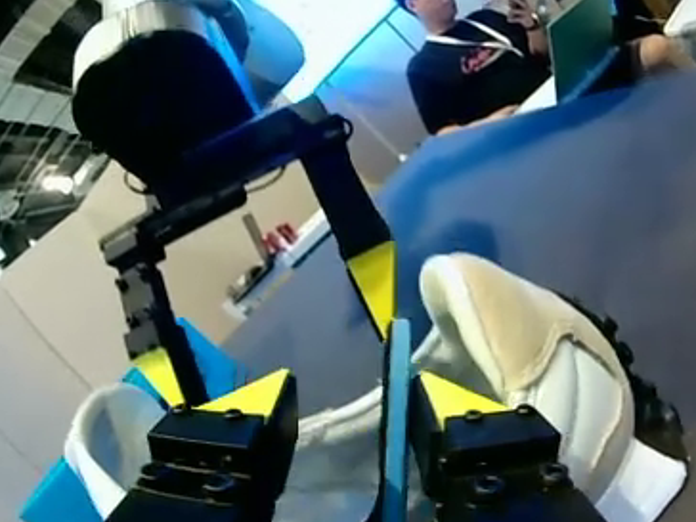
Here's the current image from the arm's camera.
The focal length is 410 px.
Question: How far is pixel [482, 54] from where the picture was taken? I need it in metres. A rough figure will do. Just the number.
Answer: 1.21

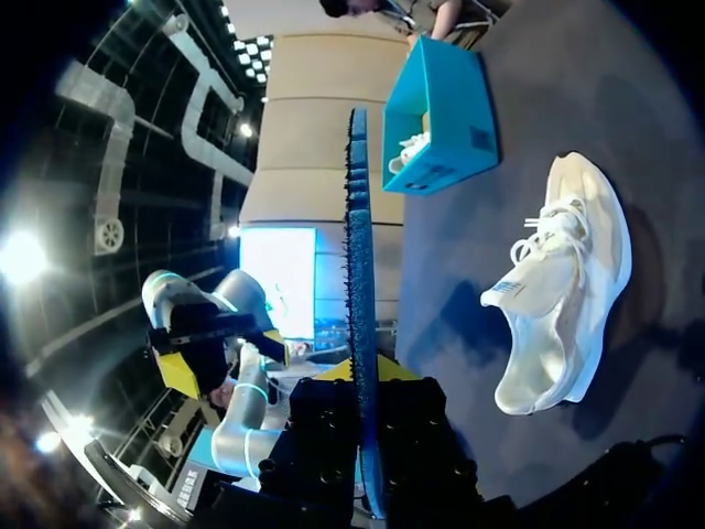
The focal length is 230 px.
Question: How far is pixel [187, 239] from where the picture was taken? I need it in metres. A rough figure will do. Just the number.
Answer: 4.75

